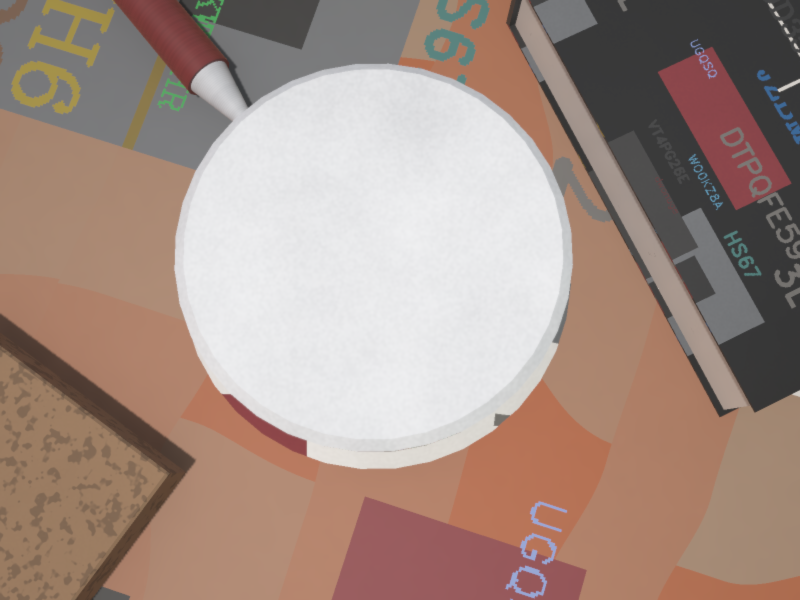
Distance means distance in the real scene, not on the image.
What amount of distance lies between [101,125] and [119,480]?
11.5 cm

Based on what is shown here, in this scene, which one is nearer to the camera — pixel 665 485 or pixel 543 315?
pixel 543 315

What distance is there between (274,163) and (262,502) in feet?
0.46

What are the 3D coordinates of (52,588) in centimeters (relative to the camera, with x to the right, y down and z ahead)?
(-9.4, 7.8, 24.4)

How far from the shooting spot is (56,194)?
0.28 meters

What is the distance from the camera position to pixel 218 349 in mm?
152

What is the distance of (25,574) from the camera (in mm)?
245

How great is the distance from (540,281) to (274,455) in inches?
5.58

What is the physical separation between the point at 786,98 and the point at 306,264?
17.5 cm

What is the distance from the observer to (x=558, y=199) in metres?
0.16

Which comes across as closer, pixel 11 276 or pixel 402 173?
pixel 402 173

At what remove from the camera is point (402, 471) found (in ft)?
0.89

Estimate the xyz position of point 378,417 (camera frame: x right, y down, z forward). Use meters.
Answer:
(-0.004, 0.020, 0.150)

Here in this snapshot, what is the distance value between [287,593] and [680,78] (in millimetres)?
189

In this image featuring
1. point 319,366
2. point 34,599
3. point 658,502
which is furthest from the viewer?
point 658,502

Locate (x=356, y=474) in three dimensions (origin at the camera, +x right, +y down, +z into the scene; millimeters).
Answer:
(-13, 52, 270)

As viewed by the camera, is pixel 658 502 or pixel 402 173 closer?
pixel 402 173

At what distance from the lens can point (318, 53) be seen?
294 mm

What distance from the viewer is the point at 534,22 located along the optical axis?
0.28m

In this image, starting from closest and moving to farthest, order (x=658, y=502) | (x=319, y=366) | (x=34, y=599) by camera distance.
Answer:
(x=319, y=366) → (x=34, y=599) → (x=658, y=502)

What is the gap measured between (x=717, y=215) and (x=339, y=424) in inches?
5.97

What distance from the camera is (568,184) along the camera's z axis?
0.938 ft

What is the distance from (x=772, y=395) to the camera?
24.6 cm
